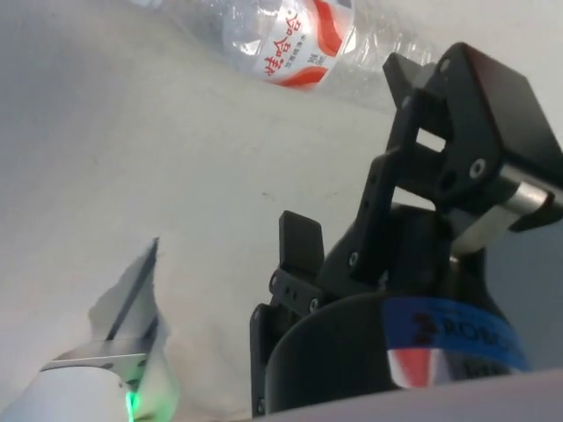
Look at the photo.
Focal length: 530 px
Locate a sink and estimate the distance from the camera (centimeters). sink not found
